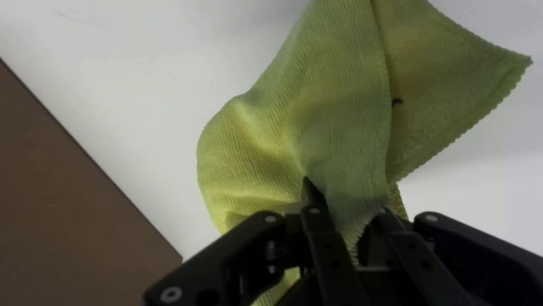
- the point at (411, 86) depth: 15 centimetres
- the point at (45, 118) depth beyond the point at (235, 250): 31 centimetres
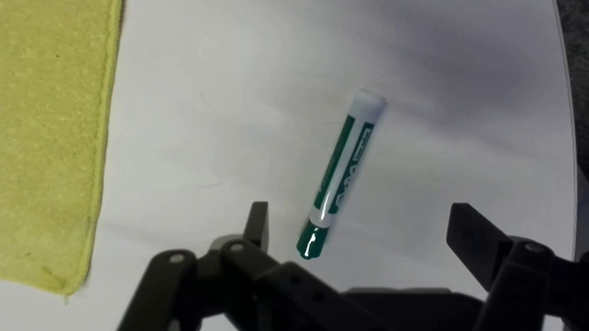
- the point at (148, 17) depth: 20 centimetres
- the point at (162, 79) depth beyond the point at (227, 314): 10 centimetres
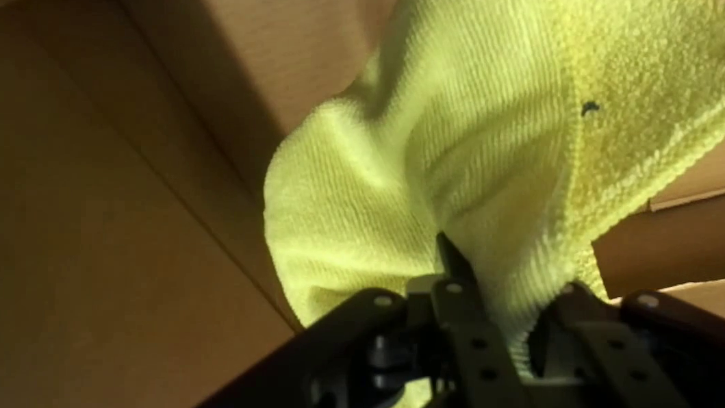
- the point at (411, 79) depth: 15 centimetres
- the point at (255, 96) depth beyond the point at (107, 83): 7 centimetres
